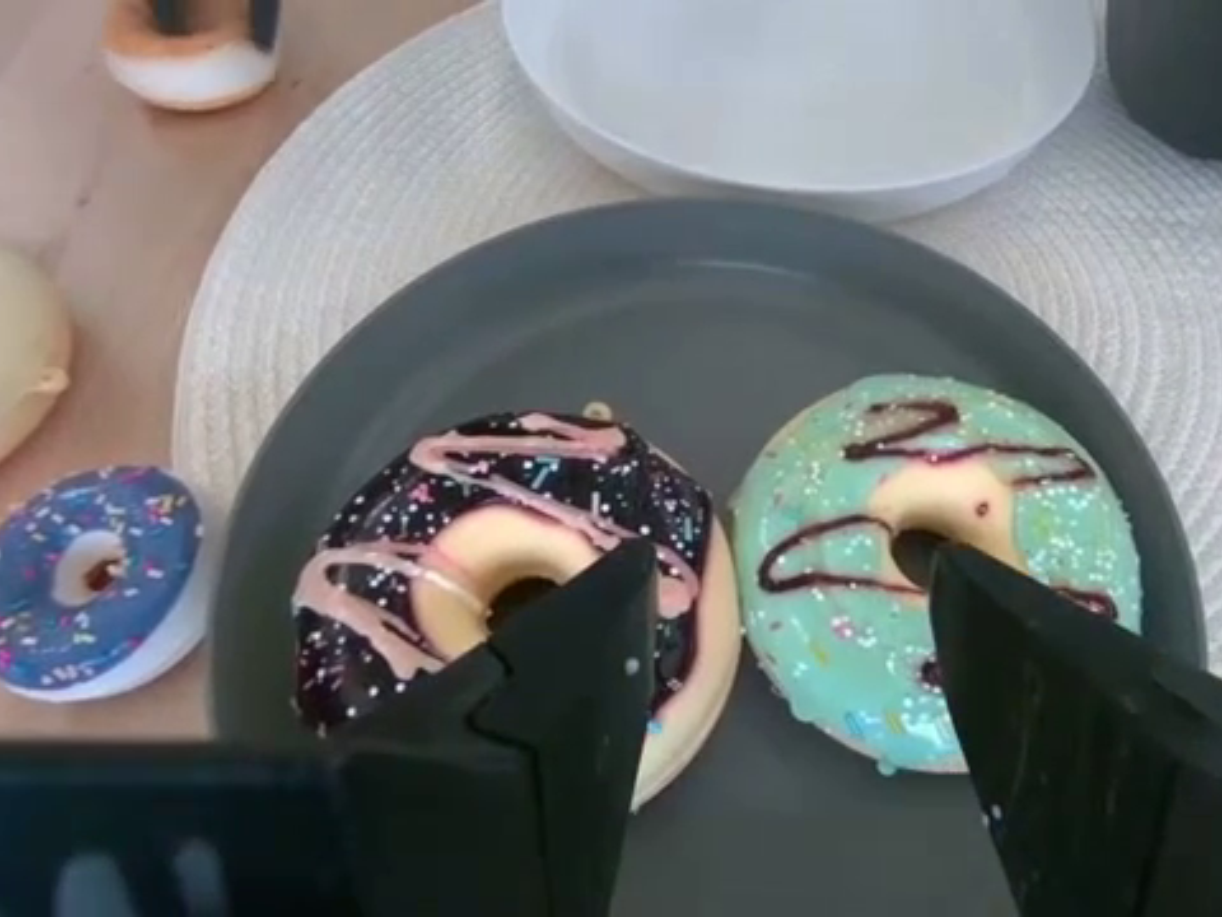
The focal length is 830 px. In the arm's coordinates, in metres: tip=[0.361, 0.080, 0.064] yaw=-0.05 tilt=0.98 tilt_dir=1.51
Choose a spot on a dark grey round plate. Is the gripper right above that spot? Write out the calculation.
Dark grey round plate: at (686, 309)
Going straight down, the gripper lands at: (769, 741)
Gap right in the picture ~ -0.020 m
Gap up in the picture ~ 0.111 m
Picture right, in the arm's axes = (cos(yaw), sin(yaw)) = (cos(-0.05), sin(-0.05)) = (0.999, -0.050)
Picture up, in the arm's axes = (-sin(yaw), cos(yaw)) = (0.050, 0.999)
Move = gap right * picture right + gap up * picture up = -0.020 * (0.999, -0.050) + 0.111 * (0.050, 0.999) = (-0.014, 0.112) m
Target = tip + move = (0.361, 0.080) + (-0.014, 0.112) = (0.347, 0.192) m
Length of the move = sqrt((-0.014)**2 + 0.112**2) = 0.113 m
Lined up (within 0.02 m)? 0.113 >= 0.02, so no
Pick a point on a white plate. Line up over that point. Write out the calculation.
White plate: at (843, 105)
Going straight down, the gripper lands at: (769, 741)
Gap right in the picture ~ 0.032 m
Gap up in the picture ~ 0.207 m
Picture right, in the arm's axes = (cos(yaw), sin(yaw)) = (cos(-0.05), sin(-0.05)) = (0.999, -0.050)
Picture up, in the arm's axes = (-sin(yaw), cos(yaw)) = (0.050, 0.999)
Move = gap right * picture right + gap up * picture up = 0.032 * (0.999, -0.050) + 0.207 * (0.050, 0.999) = (0.042, 0.205) m
Target = tip + move = (0.361, 0.080) + (0.042, 0.205) = (0.403, 0.285) m
Length of the move = sqrt(0.042**2 + 0.205**2) = 0.209 m
Lined up before the move (within 0.02 m)? 0.209 >= 0.02, so no
